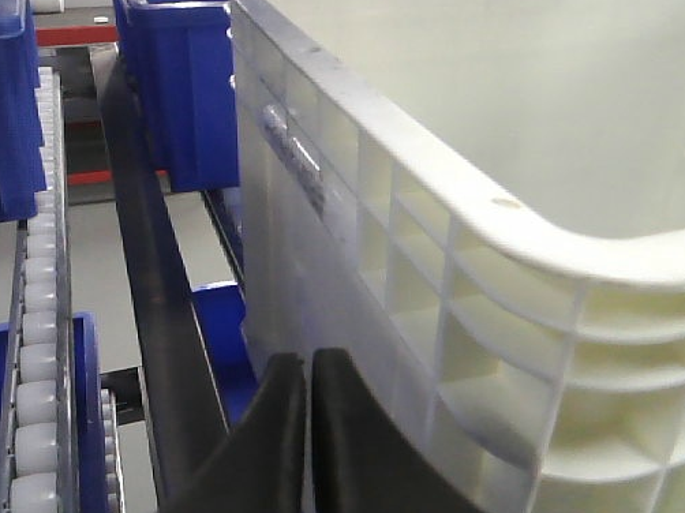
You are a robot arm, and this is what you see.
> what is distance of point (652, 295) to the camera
approximately 116 mm
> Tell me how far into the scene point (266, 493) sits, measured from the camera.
approximately 76 mm
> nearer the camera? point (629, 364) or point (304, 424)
point (304, 424)
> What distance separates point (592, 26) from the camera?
approximately 408 mm
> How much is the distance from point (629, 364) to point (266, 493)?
approximately 77 mm
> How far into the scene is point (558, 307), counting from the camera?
approximately 120 mm
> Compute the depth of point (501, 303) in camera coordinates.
approximately 125 mm
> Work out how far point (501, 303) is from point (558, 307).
approximately 10 mm
